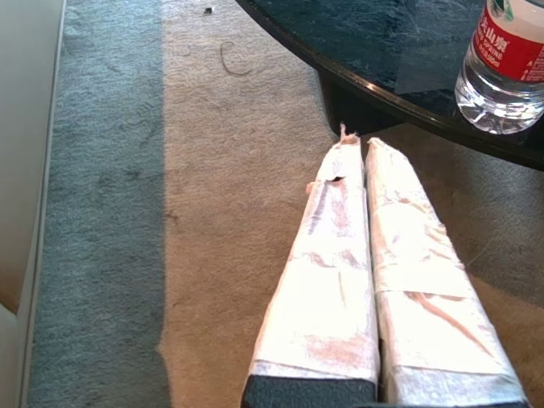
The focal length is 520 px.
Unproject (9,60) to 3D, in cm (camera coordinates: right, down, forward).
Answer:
(-30.6, -16.8, 63.0)

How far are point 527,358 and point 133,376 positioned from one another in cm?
54.6

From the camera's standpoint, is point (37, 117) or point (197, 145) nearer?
point (37, 117)

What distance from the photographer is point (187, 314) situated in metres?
0.78

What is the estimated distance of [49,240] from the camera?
845mm

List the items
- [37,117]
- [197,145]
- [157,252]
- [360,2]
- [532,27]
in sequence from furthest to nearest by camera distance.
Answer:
[197,145], [157,252], [37,117], [360,2], [532,27]

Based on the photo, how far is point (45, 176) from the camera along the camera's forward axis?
2.327 ft

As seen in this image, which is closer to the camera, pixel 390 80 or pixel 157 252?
pixel 390 80

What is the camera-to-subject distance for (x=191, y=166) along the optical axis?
892 millimetres

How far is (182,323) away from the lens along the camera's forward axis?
770 millimetres

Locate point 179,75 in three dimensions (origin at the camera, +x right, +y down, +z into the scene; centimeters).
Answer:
(-17.4, -24.1, 99.1)

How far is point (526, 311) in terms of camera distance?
0.74 meters

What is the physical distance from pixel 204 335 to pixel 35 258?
0.814ft

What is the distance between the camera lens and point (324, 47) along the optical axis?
0.42 m

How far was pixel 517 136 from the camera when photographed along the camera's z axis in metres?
0.37

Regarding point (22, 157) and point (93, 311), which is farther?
point (93, 311)

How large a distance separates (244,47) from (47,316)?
58.2 cm

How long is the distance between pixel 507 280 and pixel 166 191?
0.55 m

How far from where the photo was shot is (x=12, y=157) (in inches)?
23.87

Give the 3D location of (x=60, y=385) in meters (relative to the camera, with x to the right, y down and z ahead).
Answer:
(-0.286, 0.246, 0.743)

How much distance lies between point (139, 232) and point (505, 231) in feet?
1.89

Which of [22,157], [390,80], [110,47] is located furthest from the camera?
[110,47]

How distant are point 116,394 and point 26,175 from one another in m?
0.32
